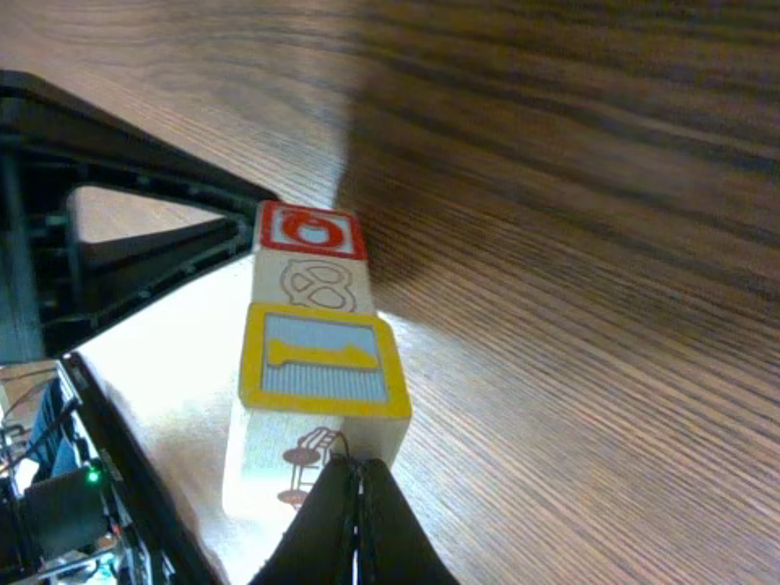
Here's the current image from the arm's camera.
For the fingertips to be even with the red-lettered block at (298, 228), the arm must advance 67 mm.
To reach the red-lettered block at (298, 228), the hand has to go left.
